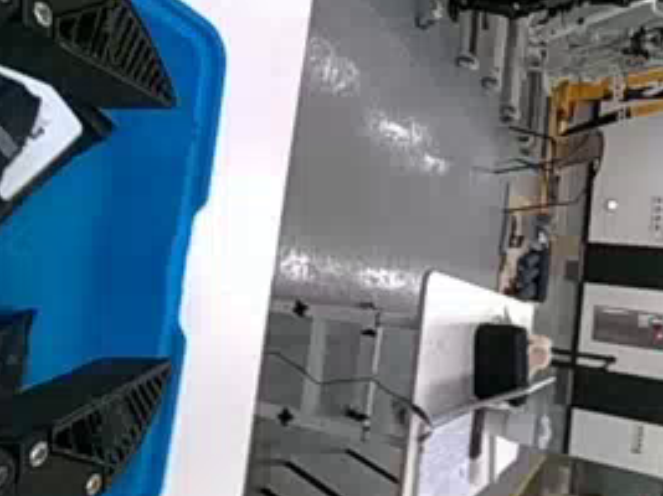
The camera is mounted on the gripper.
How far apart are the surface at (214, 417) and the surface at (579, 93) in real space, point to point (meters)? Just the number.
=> 6.325
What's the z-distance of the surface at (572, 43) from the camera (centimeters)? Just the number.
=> 454.7
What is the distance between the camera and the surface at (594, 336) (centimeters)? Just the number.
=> 774.5
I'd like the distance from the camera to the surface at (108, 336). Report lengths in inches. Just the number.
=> 14.1
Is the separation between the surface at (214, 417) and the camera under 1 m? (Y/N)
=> Y.
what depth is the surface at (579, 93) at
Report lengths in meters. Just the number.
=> 5.800
